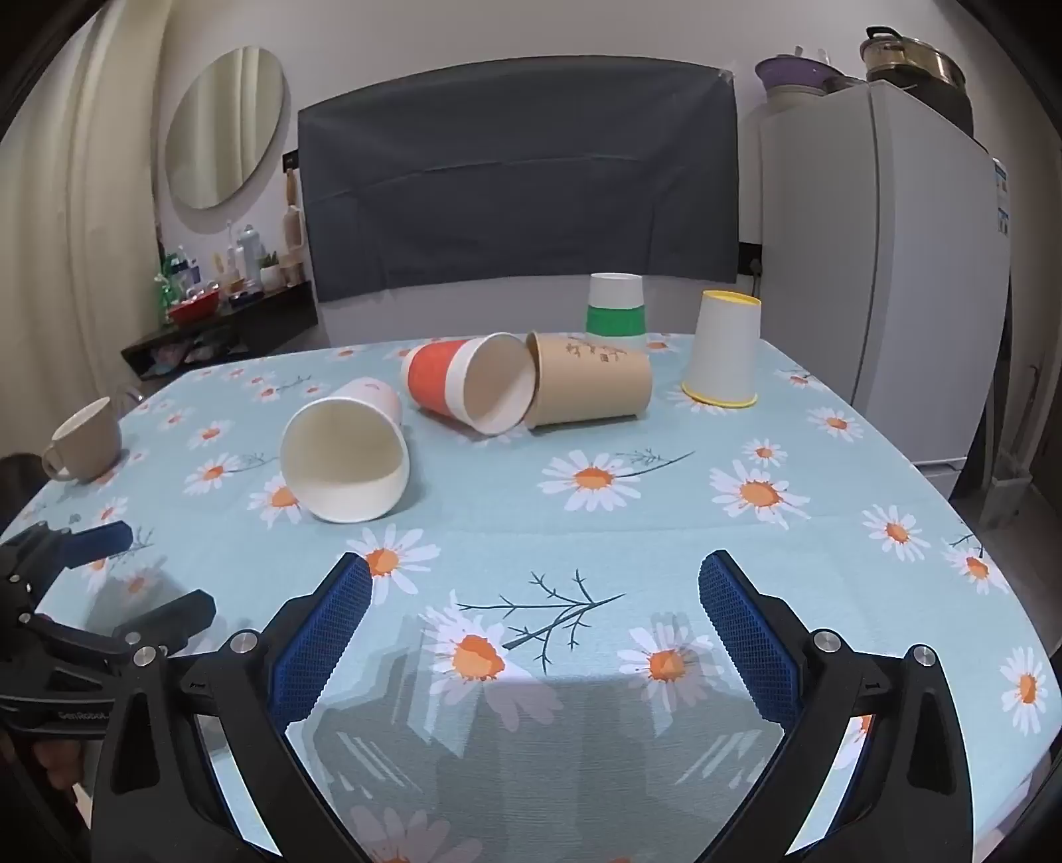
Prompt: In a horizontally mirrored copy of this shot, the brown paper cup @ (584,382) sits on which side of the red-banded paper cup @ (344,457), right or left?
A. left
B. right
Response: A

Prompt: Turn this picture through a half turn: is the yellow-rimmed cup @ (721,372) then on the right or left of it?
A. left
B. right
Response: A

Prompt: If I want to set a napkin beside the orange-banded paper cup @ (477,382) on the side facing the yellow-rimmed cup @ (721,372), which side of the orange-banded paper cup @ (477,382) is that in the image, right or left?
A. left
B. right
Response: B

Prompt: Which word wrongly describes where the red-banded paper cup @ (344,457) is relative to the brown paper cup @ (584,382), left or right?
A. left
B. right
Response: B

